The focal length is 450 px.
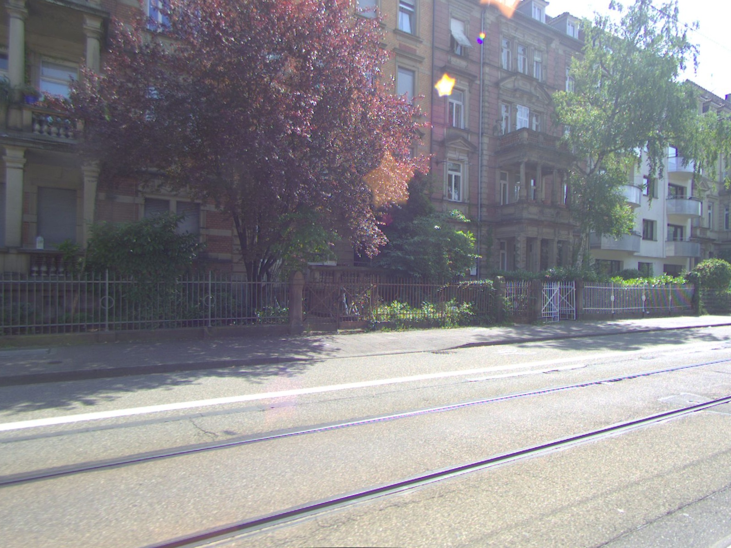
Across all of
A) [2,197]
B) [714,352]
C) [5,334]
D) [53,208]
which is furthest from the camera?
[53,208]

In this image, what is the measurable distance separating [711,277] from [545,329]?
17.9 meters

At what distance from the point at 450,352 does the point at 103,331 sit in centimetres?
719

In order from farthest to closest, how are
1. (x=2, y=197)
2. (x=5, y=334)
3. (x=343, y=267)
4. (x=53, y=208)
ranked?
(x=343, y=267)
(x=53, y=208)
(x=2, y=197)
(x=5, y=334)

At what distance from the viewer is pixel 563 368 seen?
26.0 feet

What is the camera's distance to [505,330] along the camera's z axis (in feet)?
43.3

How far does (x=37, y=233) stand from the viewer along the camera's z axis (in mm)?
11785

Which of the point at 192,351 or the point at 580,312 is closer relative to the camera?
the point at 192,351

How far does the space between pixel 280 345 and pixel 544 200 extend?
60.6 ft

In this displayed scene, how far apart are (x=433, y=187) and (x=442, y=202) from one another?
843 mm

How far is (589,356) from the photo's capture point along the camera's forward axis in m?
9.05

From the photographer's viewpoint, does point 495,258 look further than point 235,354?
Yes

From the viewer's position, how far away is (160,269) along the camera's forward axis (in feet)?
31.9

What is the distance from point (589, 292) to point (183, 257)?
15.9 meters

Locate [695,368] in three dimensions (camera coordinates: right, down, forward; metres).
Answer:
(5.83, 1.61, 8.09)

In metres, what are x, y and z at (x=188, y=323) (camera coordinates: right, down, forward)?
(-4.03, 1.08, 10.12)

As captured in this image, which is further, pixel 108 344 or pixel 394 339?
pixel 394 339

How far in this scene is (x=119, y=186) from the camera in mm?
14598

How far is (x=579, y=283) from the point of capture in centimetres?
1794

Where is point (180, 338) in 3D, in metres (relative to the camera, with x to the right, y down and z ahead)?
(-3.97, 1.33, 9.55)

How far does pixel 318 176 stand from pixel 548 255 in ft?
55.7

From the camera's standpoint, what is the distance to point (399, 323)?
13.1m

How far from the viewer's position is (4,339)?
827 centimetres
